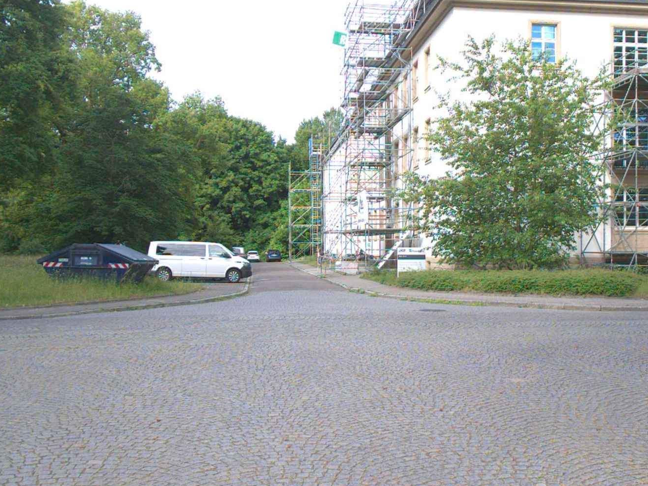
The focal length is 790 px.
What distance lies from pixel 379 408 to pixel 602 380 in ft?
10.7

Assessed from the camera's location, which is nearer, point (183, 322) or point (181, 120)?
point (183, 322)

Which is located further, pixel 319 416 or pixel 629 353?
pixel 629 353

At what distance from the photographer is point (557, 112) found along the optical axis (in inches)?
1148

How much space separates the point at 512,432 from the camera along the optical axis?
6701 mm

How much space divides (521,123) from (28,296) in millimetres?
17536

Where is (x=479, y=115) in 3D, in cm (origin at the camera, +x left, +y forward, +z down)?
(-569, 2858, -442)

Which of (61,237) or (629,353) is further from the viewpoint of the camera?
(61,237)

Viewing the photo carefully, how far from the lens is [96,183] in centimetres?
5529

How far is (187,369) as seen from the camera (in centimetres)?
1053

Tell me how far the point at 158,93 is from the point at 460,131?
122 feet

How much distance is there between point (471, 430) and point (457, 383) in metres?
2.35

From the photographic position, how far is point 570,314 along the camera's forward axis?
18.7 m

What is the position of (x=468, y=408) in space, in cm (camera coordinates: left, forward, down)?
(-142, 768, 155)

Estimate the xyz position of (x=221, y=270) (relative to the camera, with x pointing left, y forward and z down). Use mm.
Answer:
(5084, 40112, 1343)

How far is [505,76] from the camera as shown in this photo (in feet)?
96.9

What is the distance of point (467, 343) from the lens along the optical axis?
12969 millimetres

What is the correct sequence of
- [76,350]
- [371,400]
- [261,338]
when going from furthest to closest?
[261,338] → [76,350] → [371,400]

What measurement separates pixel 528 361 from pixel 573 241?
66.1 feet

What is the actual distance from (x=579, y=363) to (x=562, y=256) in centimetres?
1928

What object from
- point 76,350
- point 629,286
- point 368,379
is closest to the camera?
point 368,379

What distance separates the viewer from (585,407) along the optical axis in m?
7.71

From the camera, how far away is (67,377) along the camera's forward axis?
9973 mm
